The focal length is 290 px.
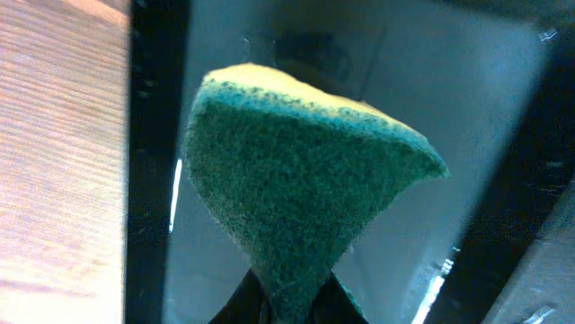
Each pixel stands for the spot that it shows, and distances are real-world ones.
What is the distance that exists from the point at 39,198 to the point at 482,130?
259 millimetres

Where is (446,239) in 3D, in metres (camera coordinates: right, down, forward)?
(0.095, 0.047, 0.175)

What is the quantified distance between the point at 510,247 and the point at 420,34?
13.9 centimetres

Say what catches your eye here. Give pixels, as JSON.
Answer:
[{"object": "green-and-yellow scouring sponge", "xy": [296, 171]}]

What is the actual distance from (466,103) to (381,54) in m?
0.051

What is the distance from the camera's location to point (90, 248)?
7.47 inches

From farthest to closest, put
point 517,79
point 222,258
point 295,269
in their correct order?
1. point 222,258
2. point 517,79
3. point 295,269

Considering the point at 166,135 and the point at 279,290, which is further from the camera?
the point at 166,135

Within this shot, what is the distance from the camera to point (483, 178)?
0.526 feet

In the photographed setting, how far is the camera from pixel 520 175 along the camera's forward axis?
0.159 meters

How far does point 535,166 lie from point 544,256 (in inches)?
2.50

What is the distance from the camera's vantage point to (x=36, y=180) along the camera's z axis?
0.173 m

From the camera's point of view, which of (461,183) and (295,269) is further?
(461,183)

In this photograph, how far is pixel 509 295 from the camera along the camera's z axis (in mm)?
189

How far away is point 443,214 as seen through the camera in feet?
0.555

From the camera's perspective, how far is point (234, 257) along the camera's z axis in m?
0.185

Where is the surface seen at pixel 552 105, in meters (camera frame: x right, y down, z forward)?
(0.132, -0.028, 0.145)

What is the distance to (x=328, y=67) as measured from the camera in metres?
0.143
